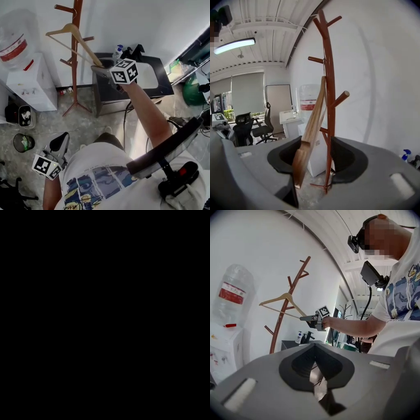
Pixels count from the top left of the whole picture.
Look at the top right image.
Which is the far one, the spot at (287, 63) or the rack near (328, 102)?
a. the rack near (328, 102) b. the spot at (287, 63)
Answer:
b. the spot at (287, 63)
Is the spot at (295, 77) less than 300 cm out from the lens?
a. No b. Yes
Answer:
b. Yes
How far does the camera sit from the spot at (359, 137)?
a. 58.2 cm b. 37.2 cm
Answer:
b. 37.2 cm
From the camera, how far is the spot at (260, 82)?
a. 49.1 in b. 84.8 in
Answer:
b. 84.8 in
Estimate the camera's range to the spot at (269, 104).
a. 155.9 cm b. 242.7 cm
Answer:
a. 155.9 cm
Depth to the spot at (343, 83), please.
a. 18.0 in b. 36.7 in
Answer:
a. 18.0 in
